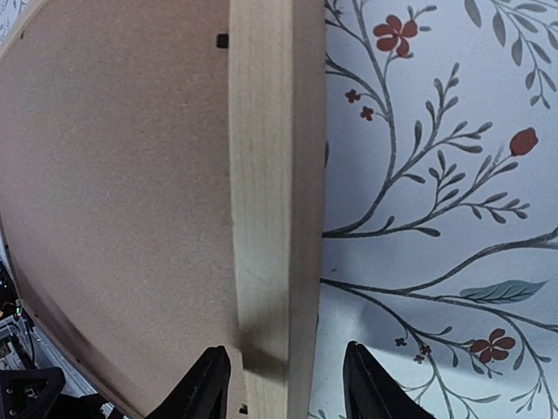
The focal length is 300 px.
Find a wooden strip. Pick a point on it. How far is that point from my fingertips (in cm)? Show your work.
Where the fingertips would meet: pixel (284, 360), depth ≈ 9.3 cm
Wooden strip: pixel (277, 35), depth ≈ 6.6 cm
Forward = object depth - fingertip depth = 6.6 - 9.3 = -2.7 cm
Right of the fingertips ≈ -0.2 cm
Down from the fingertips ≈ -9.5 cm
Distance = √(forward² + right² + down²) = √((-2.7)² + (-0.2)² + (-9.5)²) = 9.9 cm
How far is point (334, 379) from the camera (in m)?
0.110
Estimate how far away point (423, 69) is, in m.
0.071
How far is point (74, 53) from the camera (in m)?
0.126
